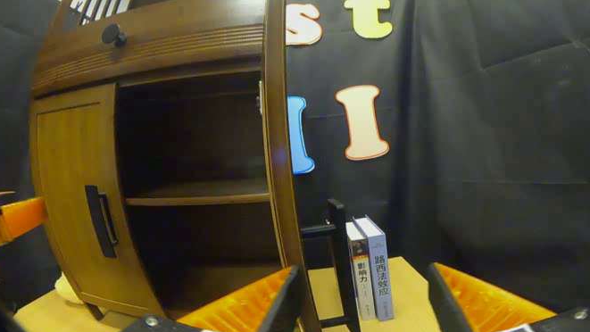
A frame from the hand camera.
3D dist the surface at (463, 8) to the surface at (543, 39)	36.6 cm
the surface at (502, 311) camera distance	7.3 cm
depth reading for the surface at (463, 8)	66.5 cm
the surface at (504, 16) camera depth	50.5 cm
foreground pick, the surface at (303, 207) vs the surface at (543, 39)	the surface at (543, 39)
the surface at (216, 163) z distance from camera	67.6 cm
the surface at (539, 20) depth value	39.6 cm
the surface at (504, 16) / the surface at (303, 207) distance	102.8 cm
